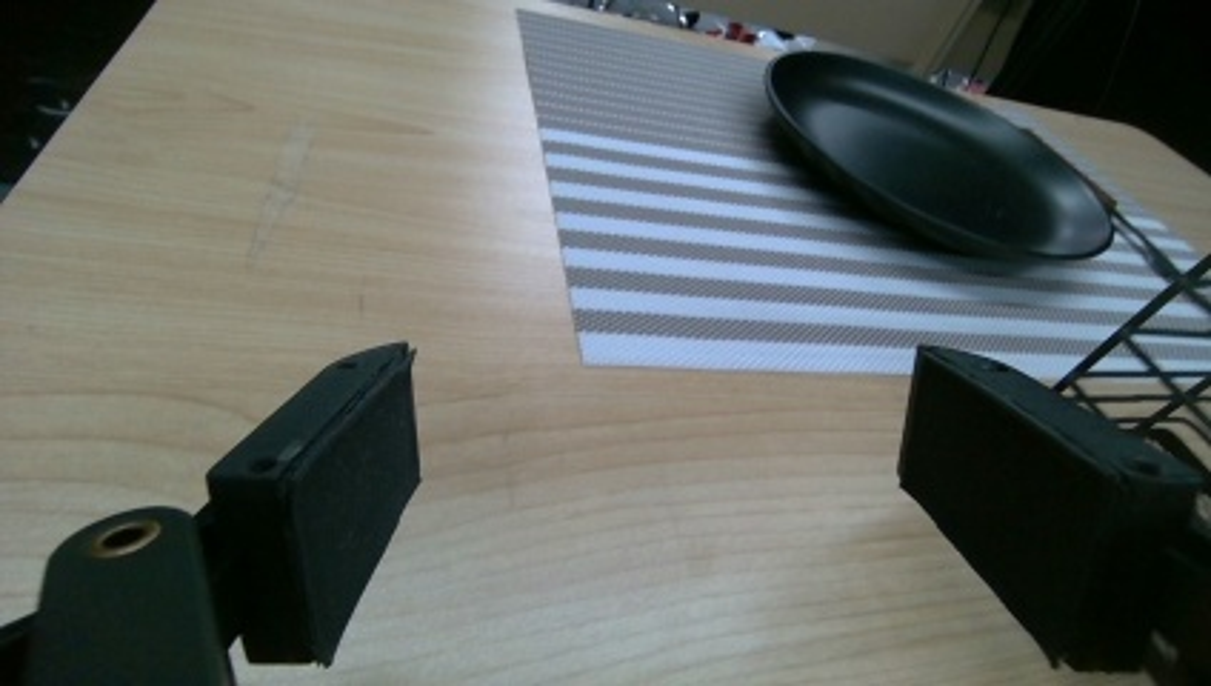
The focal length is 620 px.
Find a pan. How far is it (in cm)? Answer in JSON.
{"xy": [926, 152], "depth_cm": 39.9}
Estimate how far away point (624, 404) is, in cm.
20.7
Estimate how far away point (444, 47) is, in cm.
35.0
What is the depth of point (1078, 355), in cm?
30.6
